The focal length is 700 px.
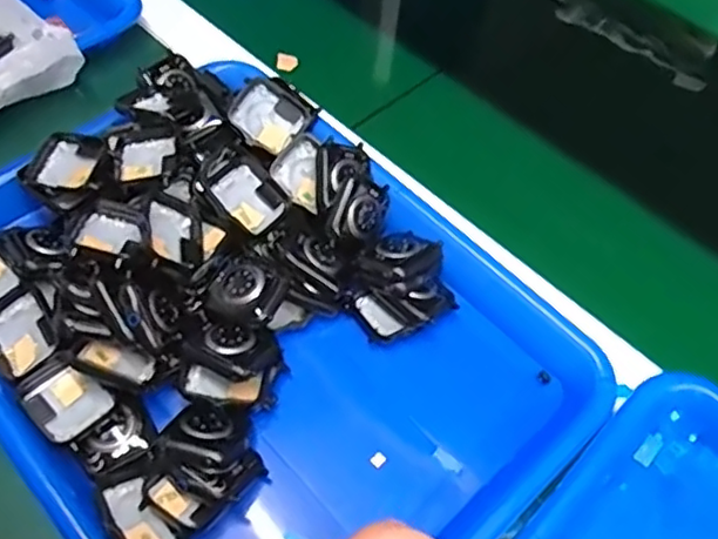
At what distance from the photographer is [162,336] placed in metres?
0.349

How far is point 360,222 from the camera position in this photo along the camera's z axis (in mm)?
394

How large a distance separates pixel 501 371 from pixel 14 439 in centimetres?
24.7

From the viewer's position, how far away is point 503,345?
38.6cm

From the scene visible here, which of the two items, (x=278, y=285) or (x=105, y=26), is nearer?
(x=278, y=285)

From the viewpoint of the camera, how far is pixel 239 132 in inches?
16.00

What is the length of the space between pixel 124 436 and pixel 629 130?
32.31 inches

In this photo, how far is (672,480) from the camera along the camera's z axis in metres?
0.348

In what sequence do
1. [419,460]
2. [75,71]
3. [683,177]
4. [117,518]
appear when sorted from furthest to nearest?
1. [683,177]
2. [75,71]
3. [419,460]
4. [117,518]

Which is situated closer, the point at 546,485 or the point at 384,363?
the point at 546,485

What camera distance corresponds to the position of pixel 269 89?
1.356 ft

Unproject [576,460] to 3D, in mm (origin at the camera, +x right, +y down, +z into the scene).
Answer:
(102, 90, 332)

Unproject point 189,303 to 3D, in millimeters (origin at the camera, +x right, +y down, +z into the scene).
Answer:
(-92, 18, 378)

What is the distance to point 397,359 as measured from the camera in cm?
37.7

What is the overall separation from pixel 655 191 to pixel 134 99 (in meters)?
0.778

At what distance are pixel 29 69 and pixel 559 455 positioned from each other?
1.249ft

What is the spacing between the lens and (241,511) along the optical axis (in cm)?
34.8

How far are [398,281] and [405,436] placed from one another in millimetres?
80

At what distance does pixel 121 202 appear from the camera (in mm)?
383

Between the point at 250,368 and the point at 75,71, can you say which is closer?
the point at 250,368

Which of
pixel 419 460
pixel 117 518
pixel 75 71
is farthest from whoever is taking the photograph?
pixel 75 71

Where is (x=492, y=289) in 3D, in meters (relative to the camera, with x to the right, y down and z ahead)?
(0.076, 0.011, 0.400)

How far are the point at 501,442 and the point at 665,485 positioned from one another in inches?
3.20
